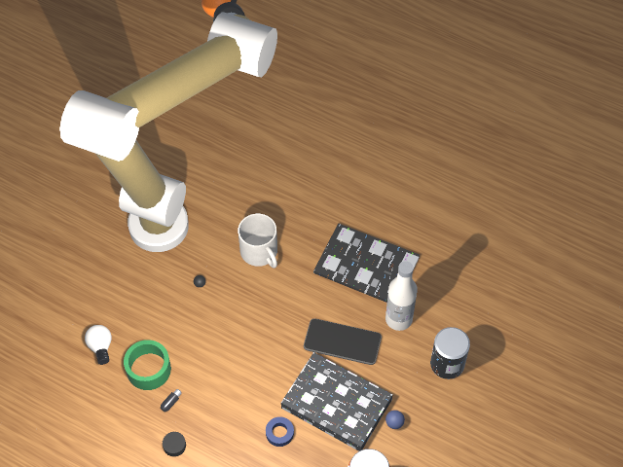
The distance of the can at [450, 352] from the bottle at [401, 299] is about 0.15 m.
Relative to the camera, the bottle at [401, 299] sits at a depth of 2.56 m.
Checking the spot at [367, 280] against the spot at [113, 119], the one with less depth is the spot at [113, 119].
Relative to the camera, the can at [450, 352] sits at a depth of 2.53 m.
The direct distance between the cap at [174, 444] and the spot at [299, 31] works out to 1.15 m.
For the cap at [174, 444] versus the spot at [299, 31], the deeper object is the spot at [299, 31].
Relative to the camera, the spot at [144, 384] sits at a depth of 2.58 m.
